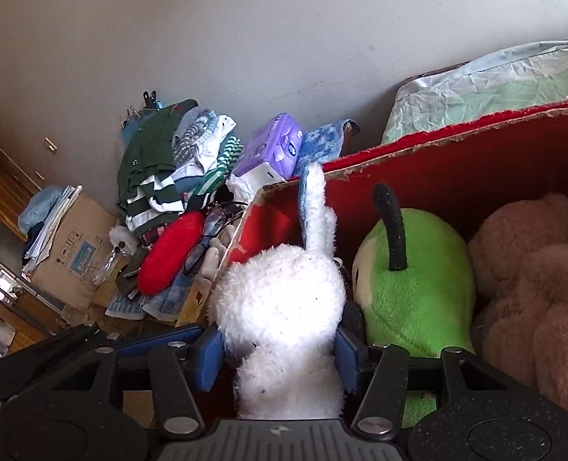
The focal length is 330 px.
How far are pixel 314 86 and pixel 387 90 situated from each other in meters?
0.149

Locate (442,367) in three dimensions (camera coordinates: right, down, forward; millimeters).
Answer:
(43, 37, 78)

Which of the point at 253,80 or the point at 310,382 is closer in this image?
the point at 310,382

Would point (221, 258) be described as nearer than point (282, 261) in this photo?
No

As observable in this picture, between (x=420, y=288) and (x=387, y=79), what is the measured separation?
53.7 centimetres

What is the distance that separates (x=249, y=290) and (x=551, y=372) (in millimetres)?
125

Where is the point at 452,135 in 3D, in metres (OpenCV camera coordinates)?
(0.086, -0.050, 0.150)

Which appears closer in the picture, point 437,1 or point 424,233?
point 424,233

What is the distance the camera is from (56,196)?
1.019 metres

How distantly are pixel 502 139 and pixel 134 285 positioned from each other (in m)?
0.674

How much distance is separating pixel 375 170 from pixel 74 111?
1.245m

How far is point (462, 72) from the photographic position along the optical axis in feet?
1.369

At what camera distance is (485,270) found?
0.144m

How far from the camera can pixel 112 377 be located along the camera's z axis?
69 millimetres

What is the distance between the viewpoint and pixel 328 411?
0.416 feet

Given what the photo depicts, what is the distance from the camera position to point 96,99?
0.905 metres

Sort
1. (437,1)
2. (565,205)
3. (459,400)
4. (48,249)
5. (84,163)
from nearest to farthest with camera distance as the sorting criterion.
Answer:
(459,400) < (565,205) < (437,1) < (48,249) < (84,163)

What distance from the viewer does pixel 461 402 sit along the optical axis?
5.7 centimetres

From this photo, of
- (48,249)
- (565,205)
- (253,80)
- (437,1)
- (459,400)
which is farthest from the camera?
(48,249)

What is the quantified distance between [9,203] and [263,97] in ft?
5.525

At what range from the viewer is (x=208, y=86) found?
731 millimetres

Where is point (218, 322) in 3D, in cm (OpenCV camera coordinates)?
(-2.9, 4.0, 14.0)

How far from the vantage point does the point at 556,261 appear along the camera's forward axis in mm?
101
